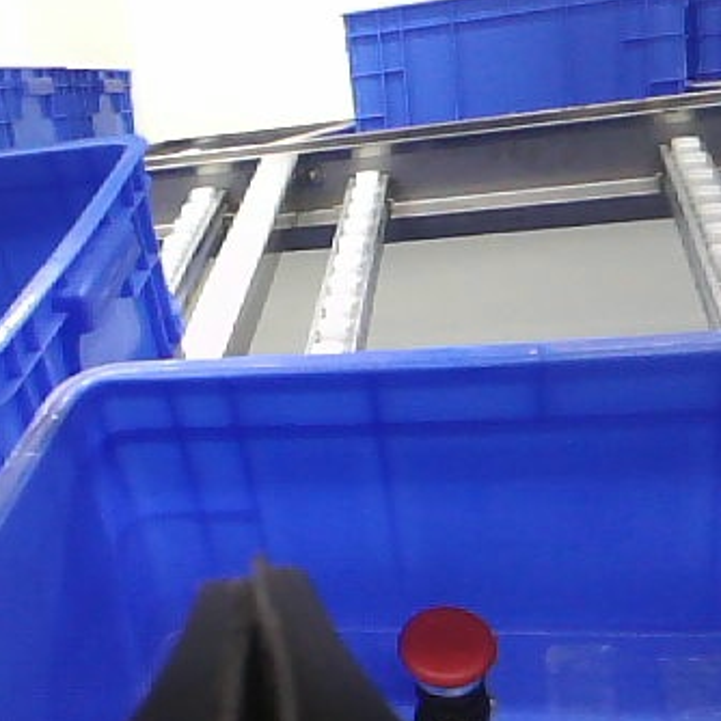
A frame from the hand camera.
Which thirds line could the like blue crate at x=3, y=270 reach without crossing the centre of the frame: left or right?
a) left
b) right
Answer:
a)
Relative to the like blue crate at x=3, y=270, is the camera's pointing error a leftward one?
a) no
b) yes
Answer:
a)
